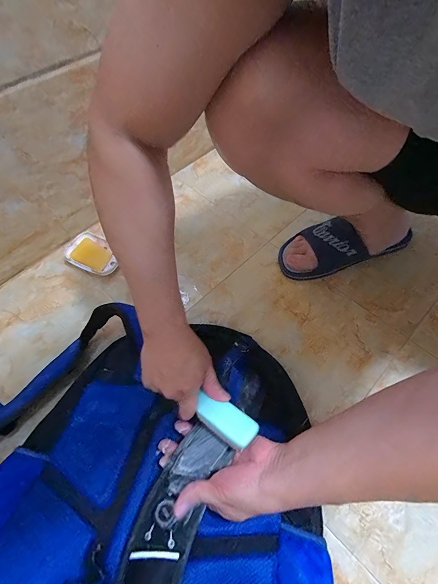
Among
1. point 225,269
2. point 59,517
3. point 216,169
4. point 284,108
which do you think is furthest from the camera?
point 216,169

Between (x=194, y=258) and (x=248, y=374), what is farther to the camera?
(x=194, y=258)

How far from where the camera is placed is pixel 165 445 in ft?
1.25

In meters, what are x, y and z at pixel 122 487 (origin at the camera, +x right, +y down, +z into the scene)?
(-0.117, 0.237, 0.368)

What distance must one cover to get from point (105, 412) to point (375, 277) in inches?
20.00

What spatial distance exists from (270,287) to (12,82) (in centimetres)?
48.2

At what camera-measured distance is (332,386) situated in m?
0.46

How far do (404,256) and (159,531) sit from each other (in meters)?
0.58

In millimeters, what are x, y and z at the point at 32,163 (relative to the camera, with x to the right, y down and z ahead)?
(-298, -205, 486)

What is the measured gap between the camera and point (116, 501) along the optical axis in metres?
0.36

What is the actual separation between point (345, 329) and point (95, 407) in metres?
0.40

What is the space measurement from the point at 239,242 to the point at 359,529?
477mm

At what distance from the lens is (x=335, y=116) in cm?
25.0

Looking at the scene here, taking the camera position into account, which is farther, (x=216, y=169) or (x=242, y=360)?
(x=216, y=169)

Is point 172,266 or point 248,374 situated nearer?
point 172,266

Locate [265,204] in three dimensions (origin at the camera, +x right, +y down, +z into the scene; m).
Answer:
(0.101, -0.189, 0.660)

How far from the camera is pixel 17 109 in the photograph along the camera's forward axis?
0.43 metres

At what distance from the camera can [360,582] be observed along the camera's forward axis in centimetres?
34.9

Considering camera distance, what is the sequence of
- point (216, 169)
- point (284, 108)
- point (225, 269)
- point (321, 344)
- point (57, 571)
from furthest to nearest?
point (216, 169), point (225, 269), point (321, 344), point (57, 571), point (284, 108)

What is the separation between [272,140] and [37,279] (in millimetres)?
508

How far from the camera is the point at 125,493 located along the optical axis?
364 mm

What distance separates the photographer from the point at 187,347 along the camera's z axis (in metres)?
0.38

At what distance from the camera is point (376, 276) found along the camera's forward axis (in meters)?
0.57
